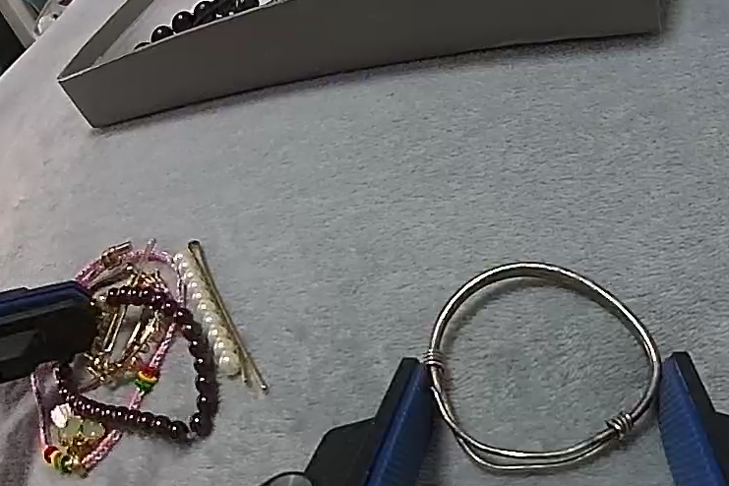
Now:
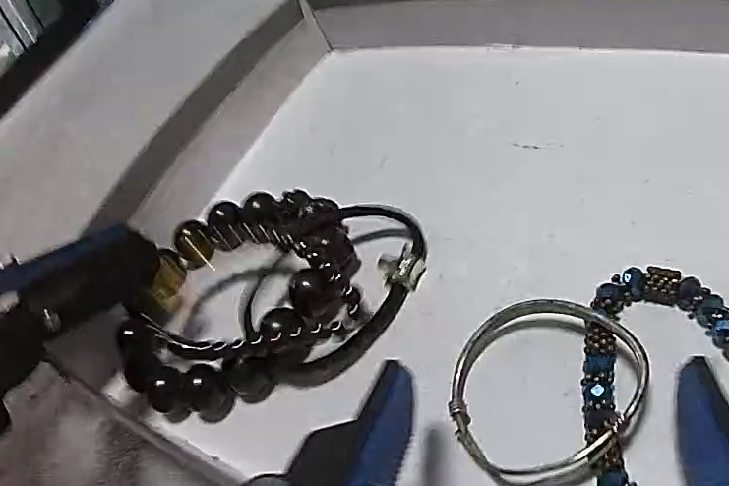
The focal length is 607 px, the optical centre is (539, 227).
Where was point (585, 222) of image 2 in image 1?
out of view
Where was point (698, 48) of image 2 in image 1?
out of view
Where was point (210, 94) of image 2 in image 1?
out of view
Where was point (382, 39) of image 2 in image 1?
out of view
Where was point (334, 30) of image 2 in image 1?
out of view
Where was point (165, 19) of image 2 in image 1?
out of view
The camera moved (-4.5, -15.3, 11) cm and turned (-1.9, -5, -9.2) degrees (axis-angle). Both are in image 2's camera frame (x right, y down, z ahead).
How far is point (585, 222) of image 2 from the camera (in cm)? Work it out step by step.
In image 1: out of view, so can't triangulate
Depth by eye ~ 17.2 cm
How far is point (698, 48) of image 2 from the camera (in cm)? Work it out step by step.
In image 1: out of view, so can't triangulate
Depth by eye ~ 20.8 cm
